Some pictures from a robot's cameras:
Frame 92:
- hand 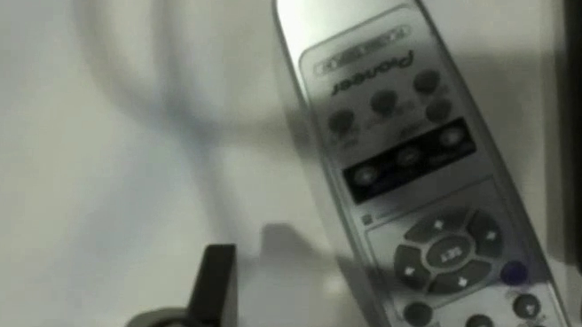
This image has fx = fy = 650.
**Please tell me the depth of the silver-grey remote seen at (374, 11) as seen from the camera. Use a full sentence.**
Measured from the camera, the silver-grey remote seen at (374, 11) is 0.18 meters away.

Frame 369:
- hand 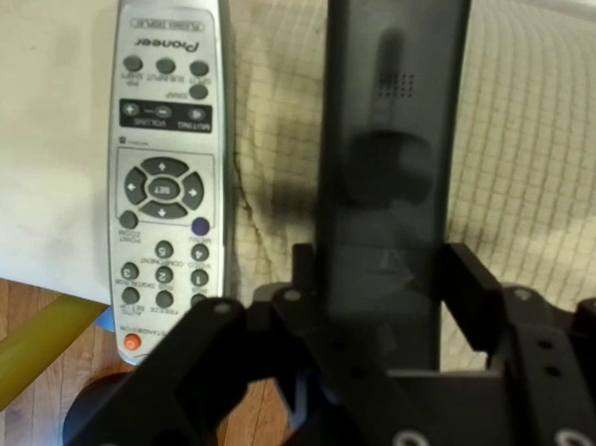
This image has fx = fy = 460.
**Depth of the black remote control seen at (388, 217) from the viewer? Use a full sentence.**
In this image, the depth of the black remote control seen at (388, 217) is roughly 0.17 meters.

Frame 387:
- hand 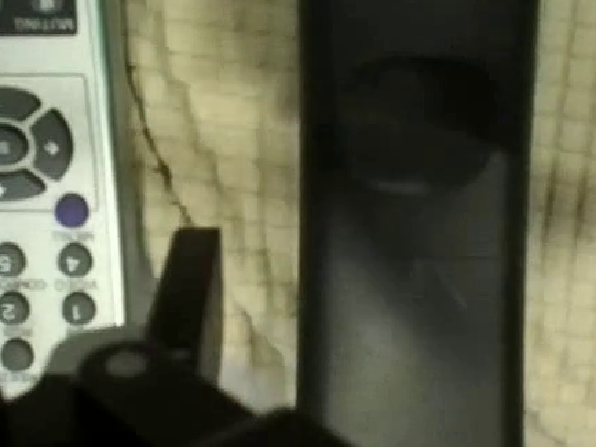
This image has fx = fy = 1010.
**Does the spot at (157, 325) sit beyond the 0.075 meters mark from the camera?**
Yes.

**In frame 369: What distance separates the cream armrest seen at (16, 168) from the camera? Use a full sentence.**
The estimated depth of the cream armrest seen at (16, 168) from the camera is 0.20 meters.

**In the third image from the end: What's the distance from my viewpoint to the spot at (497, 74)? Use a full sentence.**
The camera is separated from the spot at (497, 74) by 0.19 meters.

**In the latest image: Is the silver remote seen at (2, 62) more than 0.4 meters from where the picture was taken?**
No.

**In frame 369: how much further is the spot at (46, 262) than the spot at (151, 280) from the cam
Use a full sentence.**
Relative to the camera, the spot at (46, 262) is deeper than the spot at (151, 280) by 0.04 meters.

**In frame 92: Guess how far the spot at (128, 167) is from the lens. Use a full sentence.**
Judging by eye, the spot at (128, 167) is 0.19 meters from the camera.

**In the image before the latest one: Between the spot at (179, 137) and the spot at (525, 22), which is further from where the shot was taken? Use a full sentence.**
Measured from the camera, the farther of the spot at (525, 22) and the spot at (179, 137) is the spot at (525, 22).

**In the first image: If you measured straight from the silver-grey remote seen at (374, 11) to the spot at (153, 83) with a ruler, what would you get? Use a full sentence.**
The distance separating the silver-grey remote seen at (374, 11) and the spot at (153, 83) is roughly 0.07 meters.

